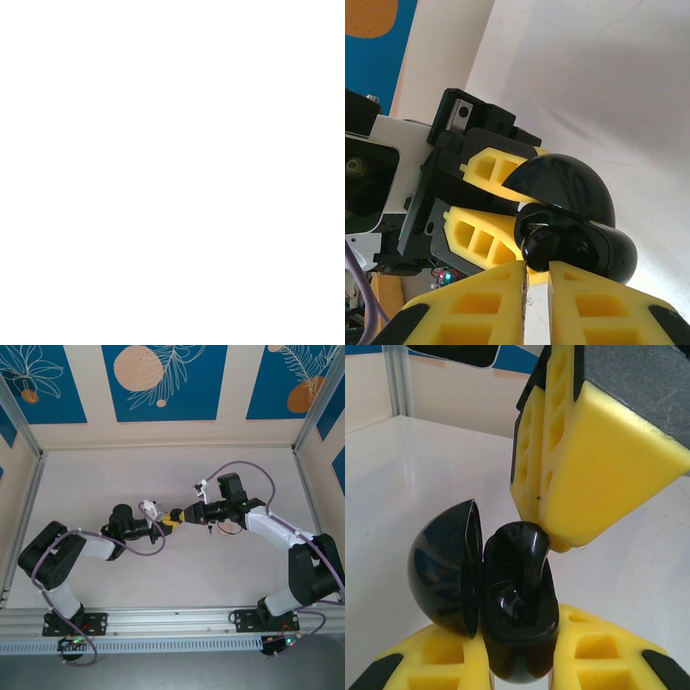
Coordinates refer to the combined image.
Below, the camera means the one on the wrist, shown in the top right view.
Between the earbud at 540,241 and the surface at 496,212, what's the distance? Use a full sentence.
The actual distance between the earbud at 540,241 and the surface at 496,212 is close to 0.083 meters.
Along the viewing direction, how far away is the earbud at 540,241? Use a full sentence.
Along the camera's viewing axis, the earbud at 540,241 is 0.086 meters out.
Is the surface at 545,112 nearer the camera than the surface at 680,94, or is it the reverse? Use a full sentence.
Of the surface at 680,94 and the surface at 545,112, the one nearer the lens is the surface at 680,94.
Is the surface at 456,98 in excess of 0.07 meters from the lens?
Yes.
